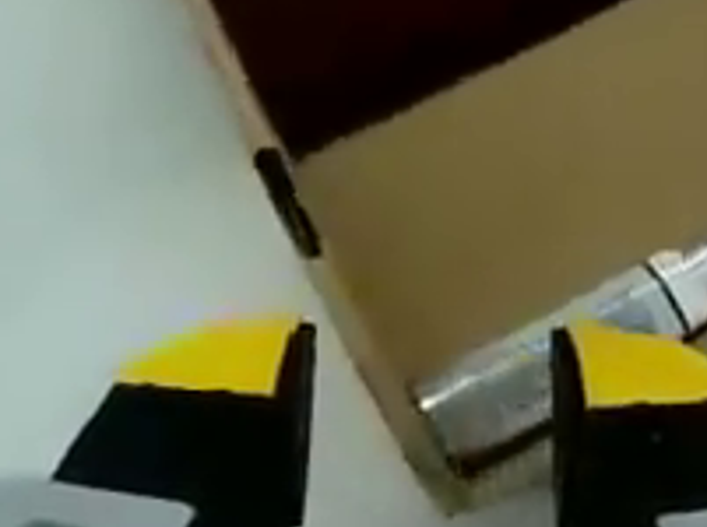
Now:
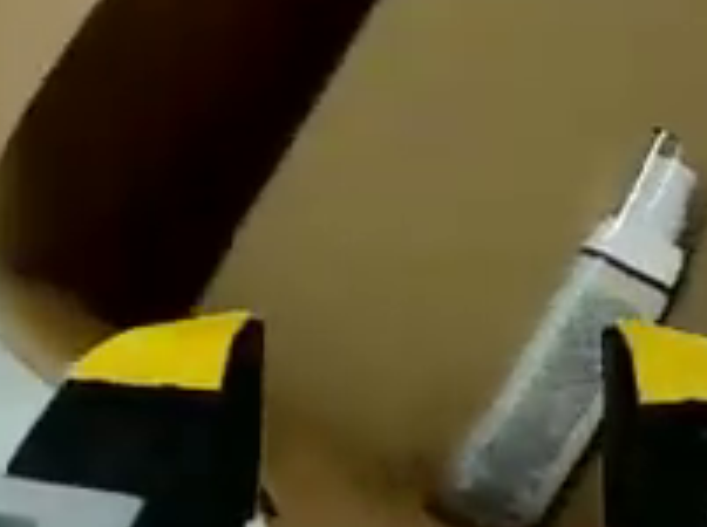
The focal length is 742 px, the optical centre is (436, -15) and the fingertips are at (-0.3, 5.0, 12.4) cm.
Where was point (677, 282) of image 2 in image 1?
[699, 327]
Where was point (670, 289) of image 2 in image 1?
[691, 330]
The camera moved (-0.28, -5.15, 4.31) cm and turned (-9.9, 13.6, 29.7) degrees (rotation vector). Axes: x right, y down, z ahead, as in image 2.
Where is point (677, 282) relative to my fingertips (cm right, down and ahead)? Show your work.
Same point in image 1: (699, 327)
Lens distortion: large, but it has little effect on this depth
With the camera's turn undone = (699, 327) rotated by (9.9, -13.6, -29.7) degrees = (599, 58)
Disparity in y = 58 − 282 = -224 px
Pixels from centre = 58 − (-15) = 73 px
Depth = (focal length × move down − pixels from centre × move ahead) / disparity = (742 × (-5.15) − 73 × 4.31) / (-224) = (-3821.3 − 314.63) / (-224) = -4135.93 / (-224) = 18.5 cm
Right of the camera ≈ 6.6 cm
Down from the camera ≈ 8.2 cm
Offset = (right, down, depth) − fingertips = (6.6, 8.2, 18.5) − (-0.3, 5.0, 12.4) = (6.9, 3.2, 6.1) cm
Between the fingers? no
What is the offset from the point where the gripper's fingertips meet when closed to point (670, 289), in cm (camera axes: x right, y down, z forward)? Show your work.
Same point in image 1: (691, 330)
Lens distortion: large, but it has little effect on this depth
With the camera's turn undone = (691, 330) rotated by (9.9, -13.6, -29.7) degrees = (595, 64)
Disparity in y = 64 − 289 = -225 px
Pixels from centre = 64 − (-15) = 79 px
Depth = (focal length × move down − pixels from centre × move ahead) / disparity = (742 × (-5.15) − 79 × 4.31) / (-225) = (-3821.3 − 340.49) / (-225) = -4161.79 / (-225) = 18.5 cm
Right of the camera ≈ 6.4 cm
Down from the camera ≈ 8.4 cm
Offset = (right, down, depth) − fingertips = (6.4, 8.4, 18.5) − (-0.3, 5.0, 12.4) = (6.7, 3.4, 6.1) cm
Between the fingers? no
